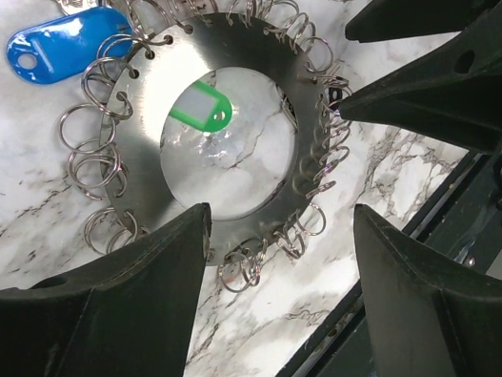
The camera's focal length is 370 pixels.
In image terms, the vertical direction the green tag @ (201, 108) must move to reach the blue tag @ (61, 45) is up.
In order to be centred horizontally, the blue tag @ (61, 45) would have to be shifted to the right.
To reach the green tag @ (201, 108), the blue tag @ (61, 45) would have to move horizontally in the image, toward the right.
